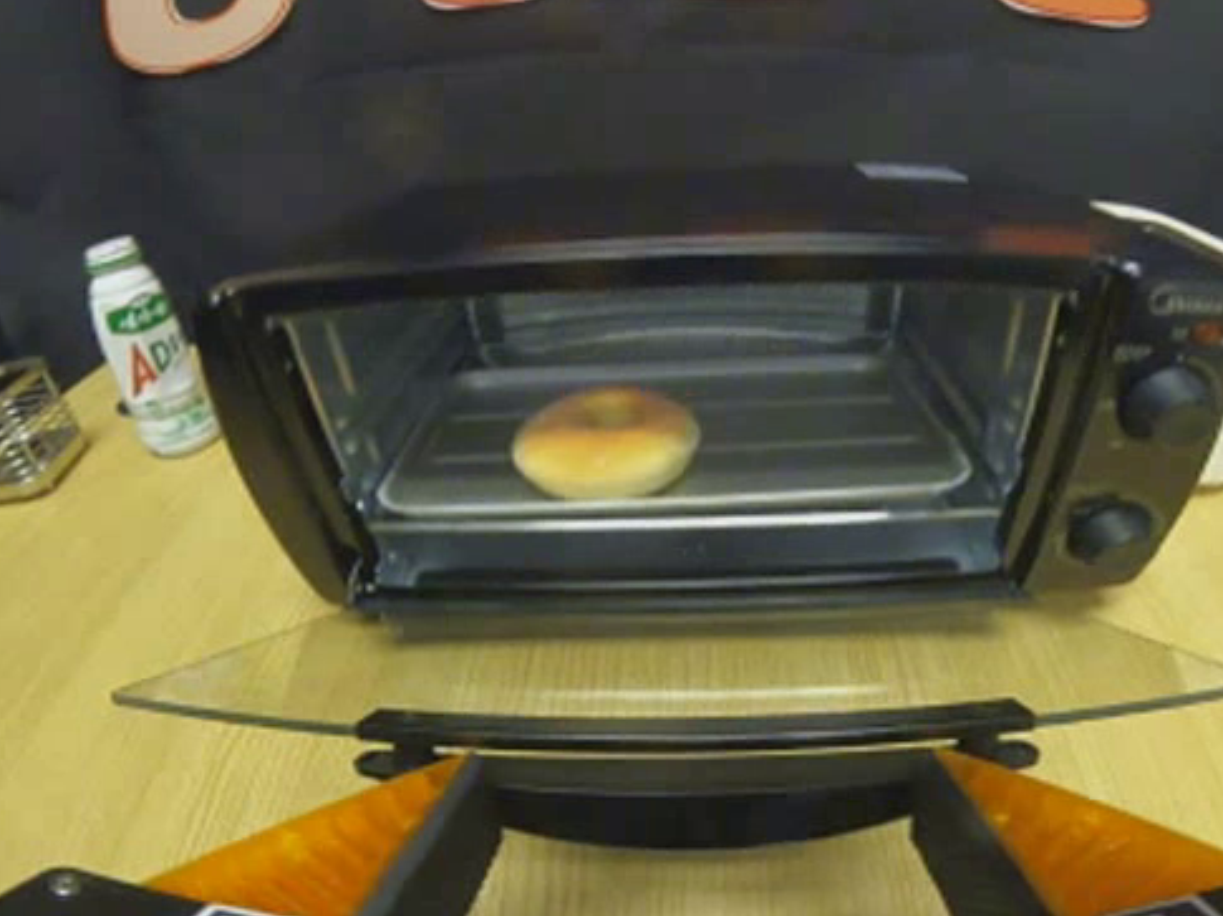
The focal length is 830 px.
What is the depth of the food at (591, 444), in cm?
32.9
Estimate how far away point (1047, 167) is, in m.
0.841
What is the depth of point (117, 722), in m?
0.295
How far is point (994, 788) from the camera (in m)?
0.129
